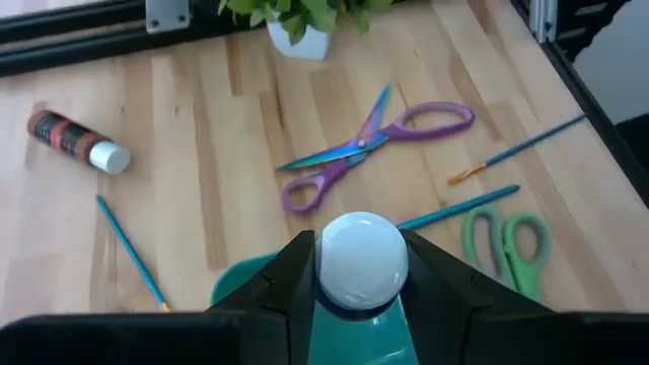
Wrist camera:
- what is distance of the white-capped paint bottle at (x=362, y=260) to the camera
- Somewhere near 8.8 cm.
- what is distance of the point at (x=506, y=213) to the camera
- Somewhere near 30.4 cm.
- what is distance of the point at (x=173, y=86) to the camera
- Somewhere near 37.2 cm.
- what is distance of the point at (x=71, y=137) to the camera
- Somewhere near 31.0 cm.
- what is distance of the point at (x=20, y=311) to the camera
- Somewhere near 27.9 cm.
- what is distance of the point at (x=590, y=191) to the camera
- Somewhere near 31.1 cm.
